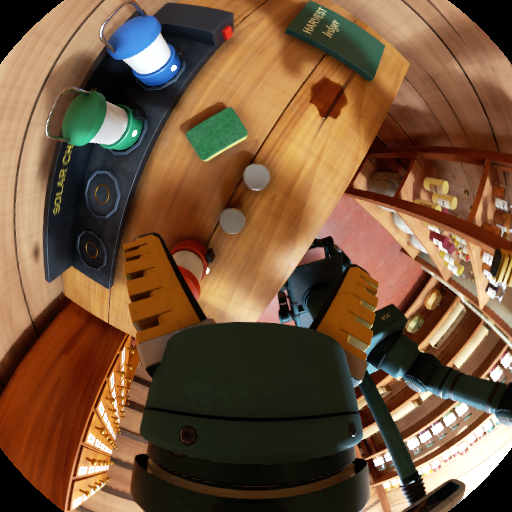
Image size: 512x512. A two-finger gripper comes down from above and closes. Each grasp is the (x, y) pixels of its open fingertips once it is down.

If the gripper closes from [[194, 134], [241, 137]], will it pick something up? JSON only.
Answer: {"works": false, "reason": "too_narrow"}

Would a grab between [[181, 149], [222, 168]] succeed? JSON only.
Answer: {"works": false, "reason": "slips"}

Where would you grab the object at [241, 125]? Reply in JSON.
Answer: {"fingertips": [[206, 117], [229, 154]]}

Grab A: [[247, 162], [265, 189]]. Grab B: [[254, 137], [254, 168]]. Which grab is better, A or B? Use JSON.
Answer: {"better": "A", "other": "finger_hits_object"}

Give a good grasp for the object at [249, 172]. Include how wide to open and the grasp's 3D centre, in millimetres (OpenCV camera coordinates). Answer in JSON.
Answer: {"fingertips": [[253, 194], [256, 159]], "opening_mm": 67, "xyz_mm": [-2, -146, 337]}

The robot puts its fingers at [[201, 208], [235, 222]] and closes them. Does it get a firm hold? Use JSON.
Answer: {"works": false, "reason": "finger_hits_object"}

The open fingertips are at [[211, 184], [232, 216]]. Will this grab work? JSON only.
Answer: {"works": false, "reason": "finger_hits_object"}

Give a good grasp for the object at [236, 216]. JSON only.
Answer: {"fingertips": [[215, 215], [249, 219]]}

